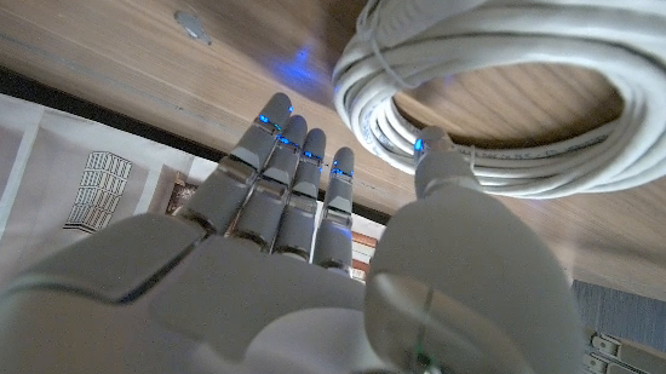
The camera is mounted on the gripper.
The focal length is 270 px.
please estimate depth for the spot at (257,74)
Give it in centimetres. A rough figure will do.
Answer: 19 cm
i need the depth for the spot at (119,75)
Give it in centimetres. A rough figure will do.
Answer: 29 cm
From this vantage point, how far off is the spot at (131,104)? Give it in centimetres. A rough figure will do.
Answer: 41 cm
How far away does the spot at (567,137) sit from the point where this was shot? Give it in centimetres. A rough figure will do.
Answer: 14 cm
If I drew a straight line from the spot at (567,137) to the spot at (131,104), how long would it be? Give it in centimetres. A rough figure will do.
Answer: 51 cm
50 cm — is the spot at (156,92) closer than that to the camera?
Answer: Yes
